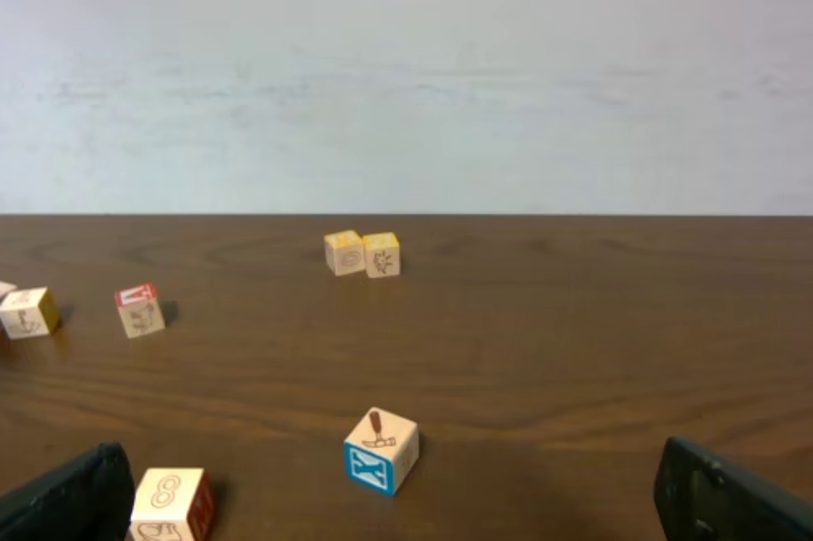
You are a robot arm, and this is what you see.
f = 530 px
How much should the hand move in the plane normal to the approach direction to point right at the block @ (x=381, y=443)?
left 0.1 inches; down 4.7 inches
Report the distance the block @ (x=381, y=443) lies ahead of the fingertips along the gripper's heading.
~5.9 inches
